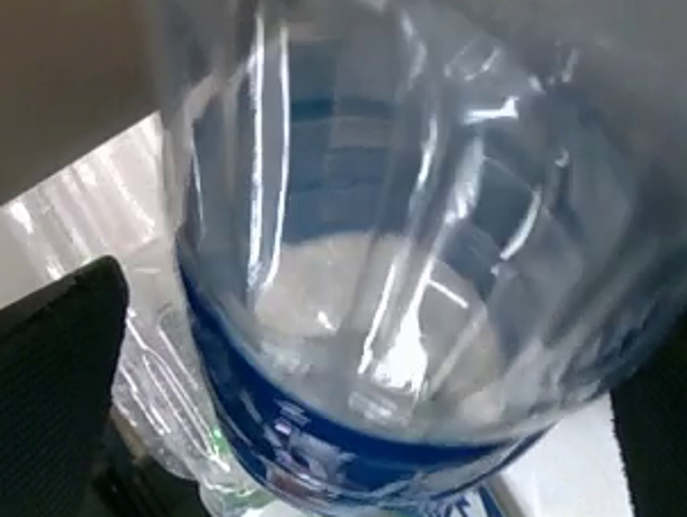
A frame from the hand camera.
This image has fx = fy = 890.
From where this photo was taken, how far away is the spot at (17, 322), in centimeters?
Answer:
I'd estimate 11.4 cm.
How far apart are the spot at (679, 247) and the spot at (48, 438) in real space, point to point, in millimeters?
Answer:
About 90 mm.
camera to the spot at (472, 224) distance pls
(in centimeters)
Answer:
12.4 cm or so.
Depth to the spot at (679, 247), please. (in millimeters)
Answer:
124 mm from the camera.
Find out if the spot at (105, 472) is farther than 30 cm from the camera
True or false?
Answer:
true
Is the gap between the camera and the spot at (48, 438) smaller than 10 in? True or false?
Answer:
true
